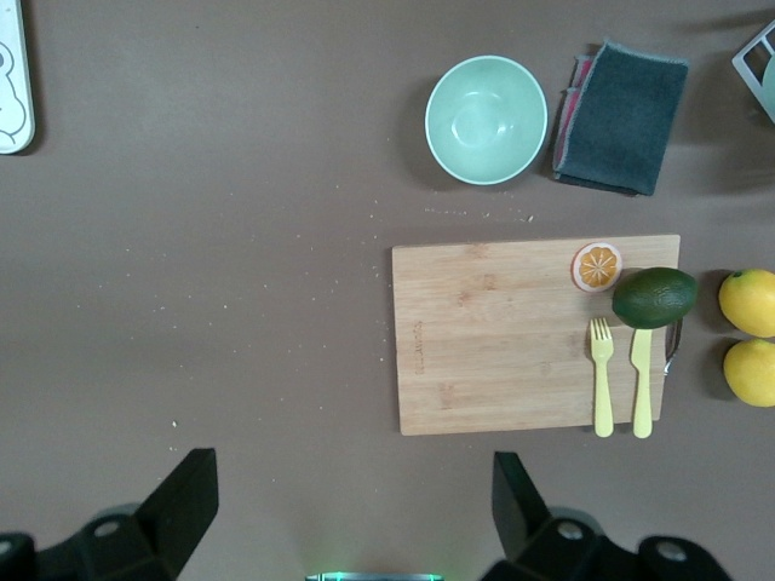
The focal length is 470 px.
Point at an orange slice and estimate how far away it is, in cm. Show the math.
Pixel: (596, 269)
Opposite edges: (572, 266), (621, 266)
Size in pixels = 621 - 572 = 49 px
True size ≈ 5.7 cm
Distance from the camera = focal length · true size / size in pixels = 470 · 5.7 / 49 = 54.7 cm
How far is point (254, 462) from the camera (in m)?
0.609
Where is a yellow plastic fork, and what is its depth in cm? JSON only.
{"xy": [601, 341], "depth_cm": 54.9}
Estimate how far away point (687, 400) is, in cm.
59.7
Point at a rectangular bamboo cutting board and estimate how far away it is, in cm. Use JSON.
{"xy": [493, 315], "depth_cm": 55.0}
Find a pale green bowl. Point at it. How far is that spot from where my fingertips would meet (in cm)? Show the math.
Where the fingertips would meet: at (359, 462), depth ≈ 16.4 cm
Pale green bowl: at (486, 114), depth ≈ 49.3 cm
Ahead = object depth - fingertip depth = 49.3 - 16.4 = 32.9 cm
Right of the fingertips ≈ 11.2 cm
Down from the fingertips ≈ -24.8 cm
Straight-line distance = √(ahead² + right² + down²) = √(32.9² + 11.2² + (-24.8)²) = 42.7 cm
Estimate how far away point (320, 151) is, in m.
0.513
